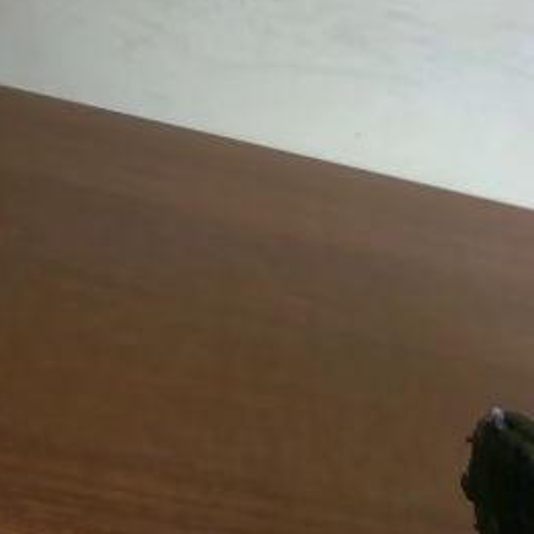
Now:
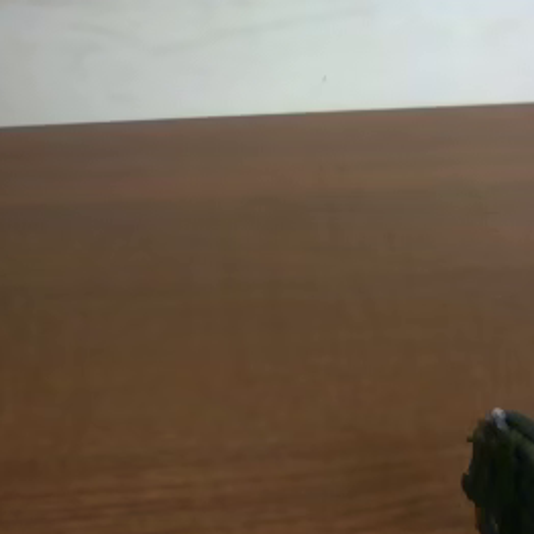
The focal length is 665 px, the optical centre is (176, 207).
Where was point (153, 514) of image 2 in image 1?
[113, 514]
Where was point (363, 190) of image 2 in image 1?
[371, 252]
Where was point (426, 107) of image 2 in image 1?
[445, 187]
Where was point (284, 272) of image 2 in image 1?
[281, 310]
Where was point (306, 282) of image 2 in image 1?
[301, 326]
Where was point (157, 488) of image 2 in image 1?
[121, 489]
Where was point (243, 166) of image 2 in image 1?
[261, 196]
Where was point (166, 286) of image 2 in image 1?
[165, 293]
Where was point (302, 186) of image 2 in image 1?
[313, 232]
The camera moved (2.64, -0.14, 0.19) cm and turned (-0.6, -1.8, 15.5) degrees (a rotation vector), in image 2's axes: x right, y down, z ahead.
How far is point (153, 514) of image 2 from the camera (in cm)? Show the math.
Match in image 1: (113, 514)
Lens distortion: small
Without the rotation = (113, 514) rotated by (0.6, 1.8, -15.5) degrees = (217, 508)
Disparity in x = 217 − 153 = 64 px
Pixels from centre = 217 − 176 = 41 px
Depth = (focal length × move right − pixels from centre × move ahead) ÷ disparity = (665 × 2.64 − 41 × 0.19) ÷ 64 = (1755.6 − 7.79) ÷ 64 = 1747.81 ÷ 64 = 27.3 cm
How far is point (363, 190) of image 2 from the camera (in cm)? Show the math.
Match in image 1: (371, 252)
Lens distortion: small
Without the rotation = (371, 252) rotated by (0.6, 1.8, -15.5) degrees = (398, 188)
Disparity in x = 398 − 363 = 35 px
Pixels from centre = 398 − 176 = 222 px
Depth = (focal length × move right − pixels from centre × move ahead) ÷ disparity = (665 × 2.64 − 222 × 0.19) ÷ 35 = (1755.6 − 42.18) ÷ 35 = 1713.42 ÷ 35 = 49.0 cm
